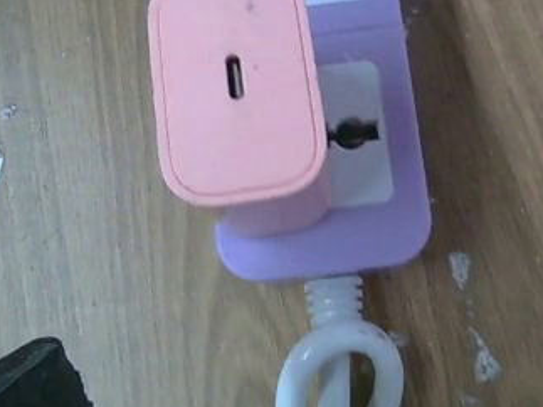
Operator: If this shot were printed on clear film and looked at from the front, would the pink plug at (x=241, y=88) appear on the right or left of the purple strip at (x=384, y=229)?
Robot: left
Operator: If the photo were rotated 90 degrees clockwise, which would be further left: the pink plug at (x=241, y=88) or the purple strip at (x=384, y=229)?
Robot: the purple strip
